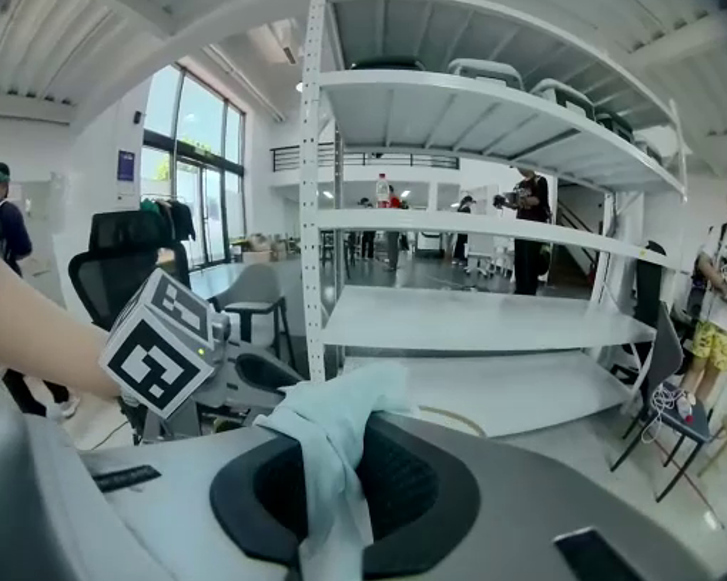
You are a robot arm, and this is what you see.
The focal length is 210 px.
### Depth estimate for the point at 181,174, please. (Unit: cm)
323.0 cm

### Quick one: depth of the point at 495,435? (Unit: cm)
77.4 cm

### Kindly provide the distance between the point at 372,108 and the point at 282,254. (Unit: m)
5.606 m

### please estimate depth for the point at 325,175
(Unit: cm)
568.9 cm

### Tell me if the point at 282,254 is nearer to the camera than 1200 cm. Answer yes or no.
Yes

